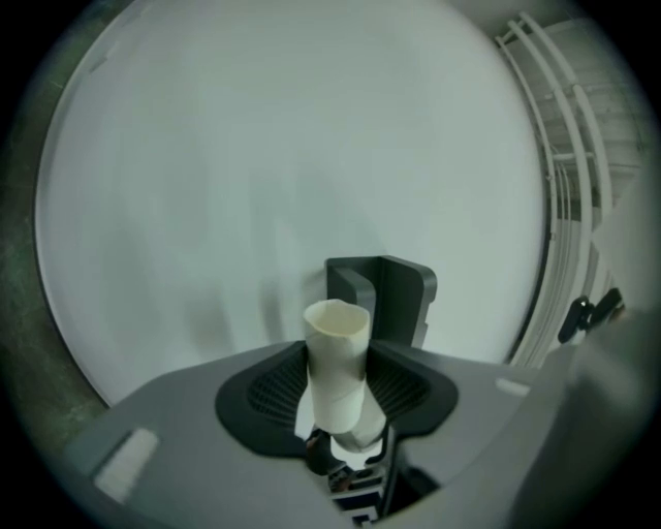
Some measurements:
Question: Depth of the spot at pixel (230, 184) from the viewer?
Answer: 154 mm

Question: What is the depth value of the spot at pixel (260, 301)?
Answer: 184 mm

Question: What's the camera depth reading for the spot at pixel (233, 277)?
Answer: 173 mm

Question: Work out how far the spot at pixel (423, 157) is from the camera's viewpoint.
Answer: 191 mm

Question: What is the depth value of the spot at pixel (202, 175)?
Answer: 145 mm

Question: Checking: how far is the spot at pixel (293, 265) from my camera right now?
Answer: 184 mm

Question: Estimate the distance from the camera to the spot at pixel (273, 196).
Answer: 166 mm

